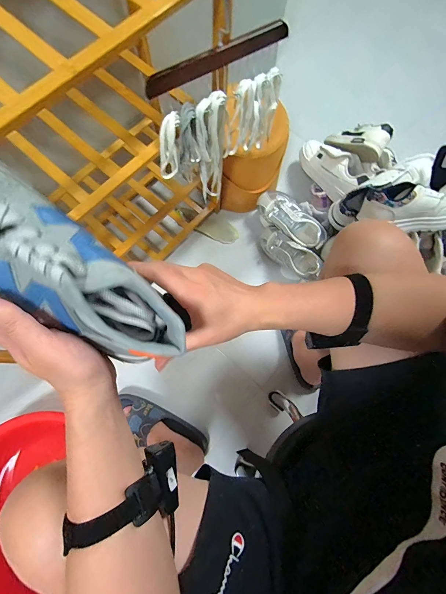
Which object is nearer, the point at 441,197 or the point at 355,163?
the point at 441,197

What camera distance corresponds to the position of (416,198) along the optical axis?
0.674 m

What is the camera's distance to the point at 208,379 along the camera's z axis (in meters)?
0.875

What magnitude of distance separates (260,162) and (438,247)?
54.2 centimetres

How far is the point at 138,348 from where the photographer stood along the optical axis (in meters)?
0.259

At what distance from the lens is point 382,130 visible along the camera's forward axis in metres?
0.807

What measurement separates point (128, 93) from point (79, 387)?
0.559m

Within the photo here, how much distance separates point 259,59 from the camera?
1.702ft

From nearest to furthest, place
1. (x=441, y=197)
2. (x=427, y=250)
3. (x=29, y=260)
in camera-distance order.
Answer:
(x=29, y=260) → (x=441, y=197) → (x=427, y=250)

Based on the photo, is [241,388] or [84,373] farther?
[241,388]

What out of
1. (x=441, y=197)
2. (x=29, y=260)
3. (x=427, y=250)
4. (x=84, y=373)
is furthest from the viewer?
(x=427, y=250)

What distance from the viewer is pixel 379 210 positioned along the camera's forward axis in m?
0.671

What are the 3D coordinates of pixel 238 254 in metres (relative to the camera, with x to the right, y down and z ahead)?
(0.053, -0.148, 0.998)

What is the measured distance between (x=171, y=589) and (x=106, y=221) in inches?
35.24

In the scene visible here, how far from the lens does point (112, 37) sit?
35.2 centimetres

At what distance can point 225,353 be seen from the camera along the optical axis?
2.933ft

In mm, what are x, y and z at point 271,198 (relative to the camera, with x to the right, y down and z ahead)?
(151, -307, 887)

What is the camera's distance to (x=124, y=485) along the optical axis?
0.896 ft

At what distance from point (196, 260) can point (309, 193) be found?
1.486 ft

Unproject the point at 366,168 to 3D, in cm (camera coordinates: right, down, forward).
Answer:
(44.7, -40.2, 89.0)

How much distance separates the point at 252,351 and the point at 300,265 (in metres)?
0.305

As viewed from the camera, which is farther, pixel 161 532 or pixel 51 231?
pixel 161 532

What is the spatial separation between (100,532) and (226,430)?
61.2 cm
